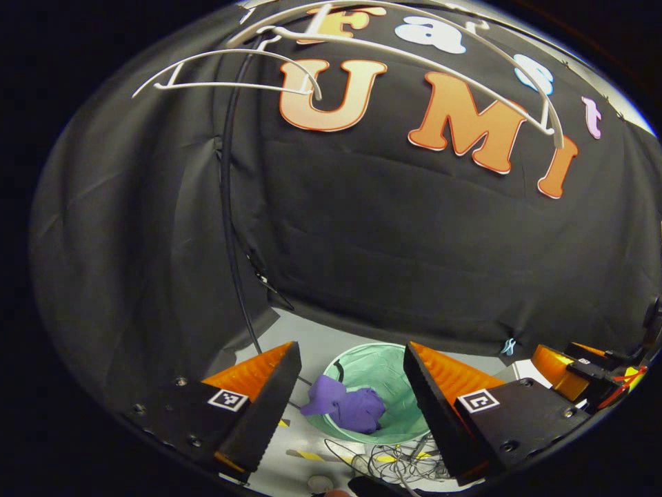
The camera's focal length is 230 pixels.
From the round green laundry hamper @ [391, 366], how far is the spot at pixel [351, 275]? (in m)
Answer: 0.462 m
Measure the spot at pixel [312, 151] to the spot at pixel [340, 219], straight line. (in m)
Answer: 0.291 m
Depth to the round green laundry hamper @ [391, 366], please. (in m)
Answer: 0.637 m
